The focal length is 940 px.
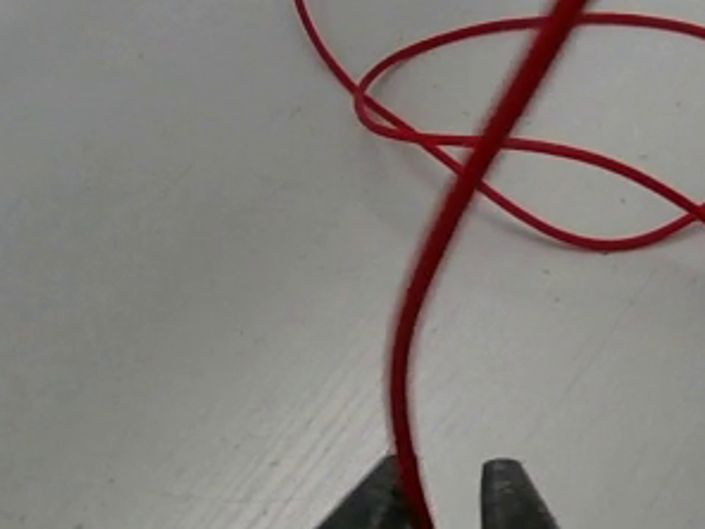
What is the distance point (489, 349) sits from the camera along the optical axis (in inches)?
10.10

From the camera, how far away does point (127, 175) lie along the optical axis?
1.060ft

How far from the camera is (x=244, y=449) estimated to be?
252 millimetres

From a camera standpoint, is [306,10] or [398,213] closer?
[398,213]

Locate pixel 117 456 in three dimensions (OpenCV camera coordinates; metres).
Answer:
(-0.063, 0.052, 0.258)

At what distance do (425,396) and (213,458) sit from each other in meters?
0.059

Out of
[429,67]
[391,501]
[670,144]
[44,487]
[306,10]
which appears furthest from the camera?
[306,10]

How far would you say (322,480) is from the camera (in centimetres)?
24.2

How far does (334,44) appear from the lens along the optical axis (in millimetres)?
346

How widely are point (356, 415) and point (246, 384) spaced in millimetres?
33

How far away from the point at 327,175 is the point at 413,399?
8.9 cm

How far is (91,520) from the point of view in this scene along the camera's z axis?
0.248 meters

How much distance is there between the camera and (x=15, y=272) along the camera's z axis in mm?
306

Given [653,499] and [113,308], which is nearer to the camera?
[653,499]

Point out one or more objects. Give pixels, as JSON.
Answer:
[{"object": "cable", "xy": [572, 222]}]

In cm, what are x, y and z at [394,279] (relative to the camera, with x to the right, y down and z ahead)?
(1.3, 0.5, 27.7)

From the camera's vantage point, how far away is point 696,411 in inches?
9.17

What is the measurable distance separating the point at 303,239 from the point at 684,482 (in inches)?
5.31
